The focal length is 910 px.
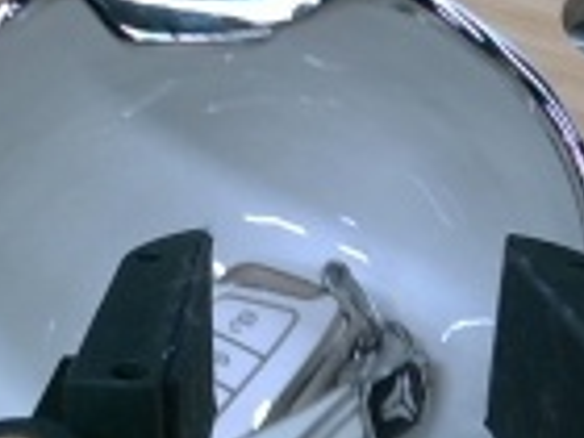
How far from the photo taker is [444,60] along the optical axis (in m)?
0.151

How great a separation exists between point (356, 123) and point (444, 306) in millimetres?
42

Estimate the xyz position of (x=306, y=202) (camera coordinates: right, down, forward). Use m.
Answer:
(0.003, -0.003, 0.196)

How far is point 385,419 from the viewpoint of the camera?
7.01 inches

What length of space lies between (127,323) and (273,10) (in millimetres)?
69

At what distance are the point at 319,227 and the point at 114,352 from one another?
12.1 cm

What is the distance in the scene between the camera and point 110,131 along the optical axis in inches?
7.25

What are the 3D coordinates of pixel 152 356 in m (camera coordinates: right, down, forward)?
(-0.012, 0.012, 0.078)

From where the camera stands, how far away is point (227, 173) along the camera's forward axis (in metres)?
0.196

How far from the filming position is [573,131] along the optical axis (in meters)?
0.136

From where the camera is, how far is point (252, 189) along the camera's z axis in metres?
0.198

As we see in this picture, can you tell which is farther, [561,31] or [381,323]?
[561,31]

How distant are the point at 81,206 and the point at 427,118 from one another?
0.076 m

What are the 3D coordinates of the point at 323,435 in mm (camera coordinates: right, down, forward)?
(6, 42, 172)

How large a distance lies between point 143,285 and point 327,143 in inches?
3.84

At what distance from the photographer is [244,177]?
19.7 cm

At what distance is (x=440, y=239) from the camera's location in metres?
0.181

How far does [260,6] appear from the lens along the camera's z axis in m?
0.138
